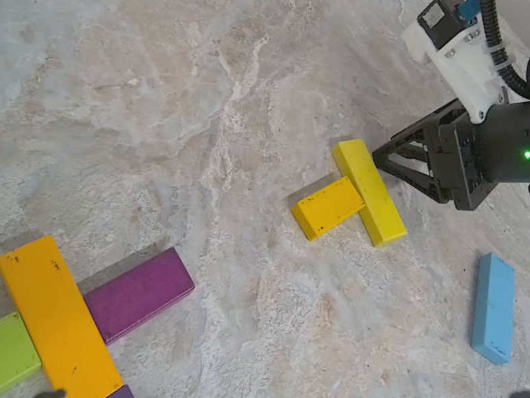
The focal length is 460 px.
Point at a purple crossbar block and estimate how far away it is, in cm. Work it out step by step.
Position in the image: (151, 285)
Opposite edges: (127, 272), (152, 316)
Size in pixels = √((152 − 127)² + (316 − 272)²) = 51 px
Real size ≈ 2.8 cm
Distance = focal length × real size ÷ size in pixels = 460 × 2.8 ÷ 51 = 25.3 cm
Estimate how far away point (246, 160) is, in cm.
35.6
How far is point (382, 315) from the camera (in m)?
0.342
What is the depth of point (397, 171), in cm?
39.9
